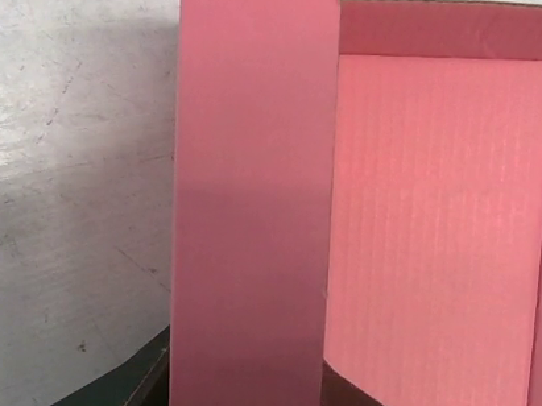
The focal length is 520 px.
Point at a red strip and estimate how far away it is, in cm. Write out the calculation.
Position in the image: (260, 16)
Endpoints: (175, 270), (326, 275)
Span in the image = √((326 − 175)² + (275 − 270)²) = 151 px
Actual span ≈ 2.1 cm
Distance from the camera = focal length × actual span ÷ span in the image = 520 × 2.1 ÷ 151 = 7.2 cm
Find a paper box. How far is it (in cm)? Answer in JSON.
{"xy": [488, 154], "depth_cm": 15.7}
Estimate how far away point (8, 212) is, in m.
0.129
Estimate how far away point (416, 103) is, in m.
0.156
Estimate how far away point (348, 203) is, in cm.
15.9
